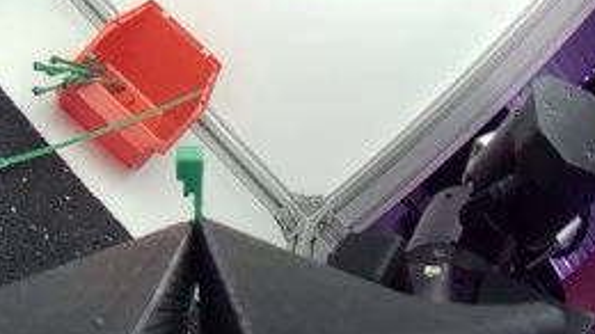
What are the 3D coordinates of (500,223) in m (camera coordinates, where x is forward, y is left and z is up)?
(0.226, -0.094, -0.028)

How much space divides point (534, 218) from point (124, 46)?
0.629m

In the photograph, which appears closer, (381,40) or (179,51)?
(179,51)

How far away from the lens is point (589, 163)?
19.5 centimetres

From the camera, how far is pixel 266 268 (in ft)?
0.243

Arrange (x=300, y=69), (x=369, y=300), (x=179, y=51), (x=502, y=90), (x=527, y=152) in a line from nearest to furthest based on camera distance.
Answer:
(x=369, y=300) < (x=527, y=152) < (x=179, y=51) < (x=502, y=90) < (x=300, y=69)

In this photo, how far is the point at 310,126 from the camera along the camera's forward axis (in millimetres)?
861

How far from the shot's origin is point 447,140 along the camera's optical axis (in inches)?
31.43

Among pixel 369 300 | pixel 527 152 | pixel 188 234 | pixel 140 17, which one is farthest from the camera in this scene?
pixel 140 17

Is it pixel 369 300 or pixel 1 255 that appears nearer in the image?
pixel 369 300

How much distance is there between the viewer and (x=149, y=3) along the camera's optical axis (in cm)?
68.0

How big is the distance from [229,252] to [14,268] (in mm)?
333

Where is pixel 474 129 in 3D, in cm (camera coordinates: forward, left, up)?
(79.2, -28.3, 5.2)

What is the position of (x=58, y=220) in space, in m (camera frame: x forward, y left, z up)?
(0.419, 0.206, -0.052)

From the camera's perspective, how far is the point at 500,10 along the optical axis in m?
0.775

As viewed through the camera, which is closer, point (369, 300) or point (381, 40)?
point (369, 300)

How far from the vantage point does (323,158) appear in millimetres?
876

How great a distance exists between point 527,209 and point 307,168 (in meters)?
0.674

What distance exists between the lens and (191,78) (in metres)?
0.726

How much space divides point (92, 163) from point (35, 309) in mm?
536

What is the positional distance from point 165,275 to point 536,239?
0.204m

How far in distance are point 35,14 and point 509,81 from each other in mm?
726

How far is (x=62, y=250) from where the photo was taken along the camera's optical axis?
40.3cm
